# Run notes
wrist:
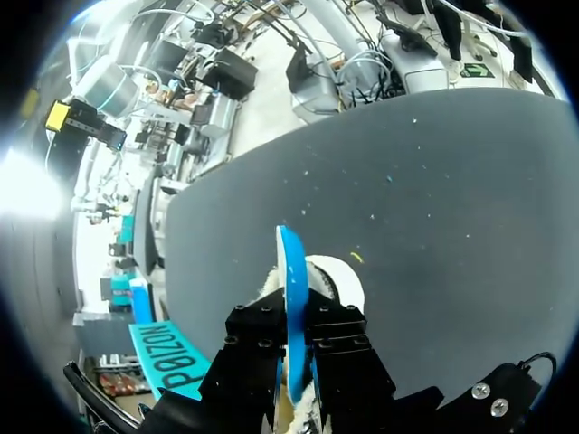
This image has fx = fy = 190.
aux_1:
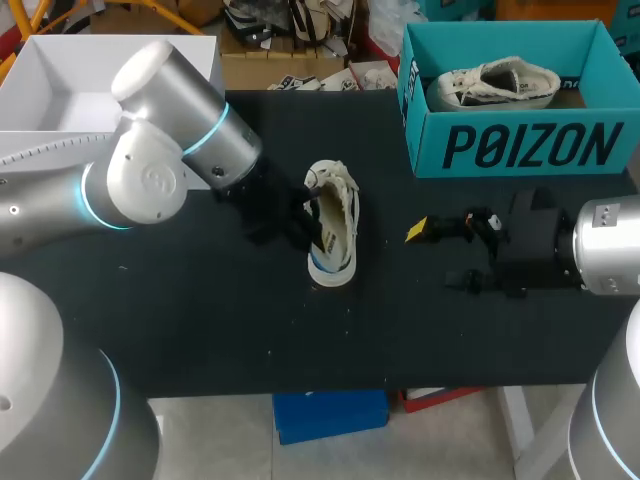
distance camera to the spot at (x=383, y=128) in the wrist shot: 154 millimetres
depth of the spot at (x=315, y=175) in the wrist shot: 195 millimetres
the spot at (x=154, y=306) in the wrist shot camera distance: 923 millimetres
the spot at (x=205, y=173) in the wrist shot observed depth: 1831 millimetres
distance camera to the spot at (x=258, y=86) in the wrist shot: 1582 millimetres
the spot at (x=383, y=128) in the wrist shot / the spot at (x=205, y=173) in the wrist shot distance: 2017 millimetres
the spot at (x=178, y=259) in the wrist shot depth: 422 millimetres
